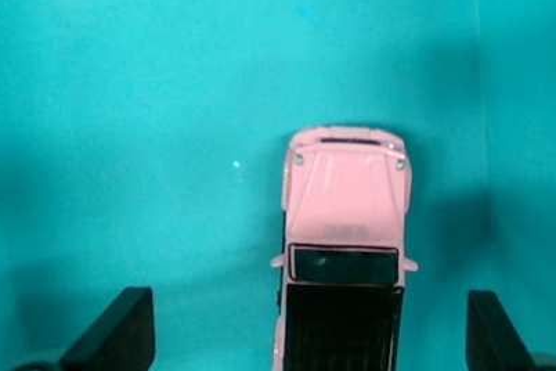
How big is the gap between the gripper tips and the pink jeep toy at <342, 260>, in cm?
About 3.6cm
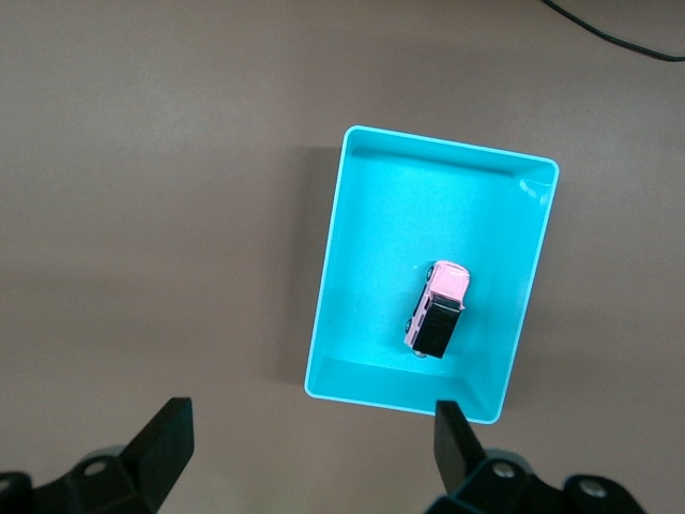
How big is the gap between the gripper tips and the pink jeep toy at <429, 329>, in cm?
About 38.8cm
